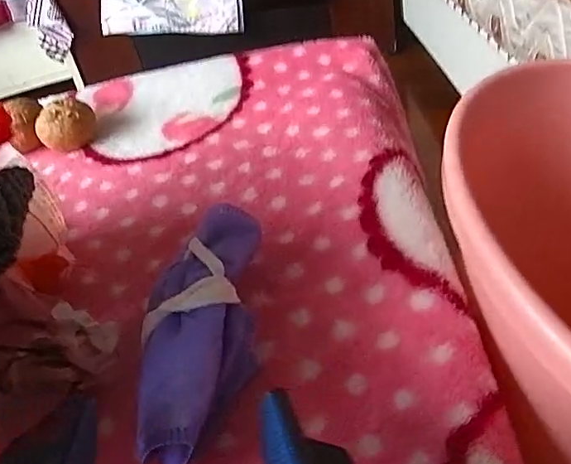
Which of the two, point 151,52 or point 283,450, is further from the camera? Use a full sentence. Of point 151,52 and point 283,450, the one with the larger depth is point 151,52.
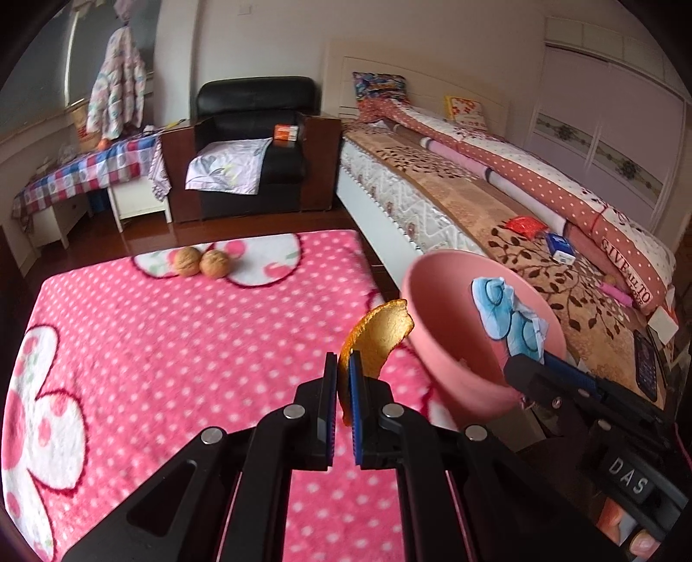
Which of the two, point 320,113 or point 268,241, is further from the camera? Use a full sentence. Of point 320,113 and point 268,241, the one with the larger depth is point 320,113.
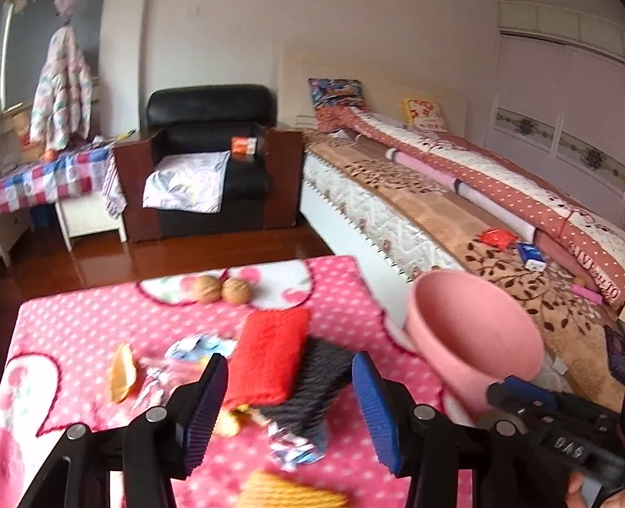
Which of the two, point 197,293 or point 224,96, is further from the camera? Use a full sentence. Of point 197,293 and point 224,96, the one with the larger depth is point 224,96.
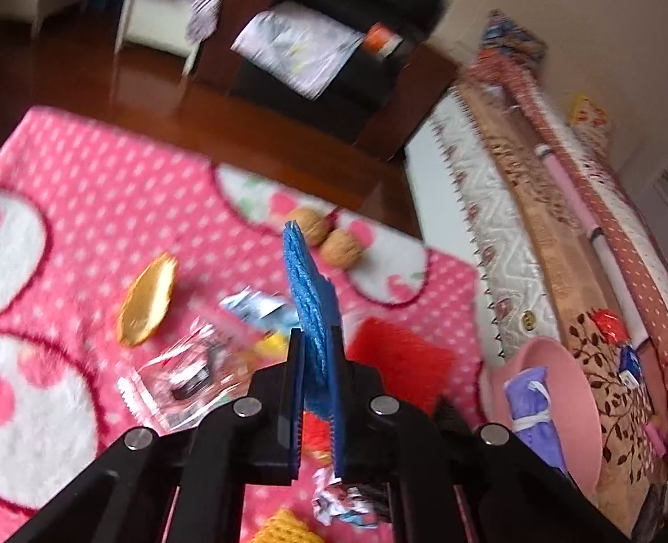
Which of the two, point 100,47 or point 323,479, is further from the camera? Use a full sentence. Of point 100,47 and point 323,479, the one with the larger depth is point 100,47.
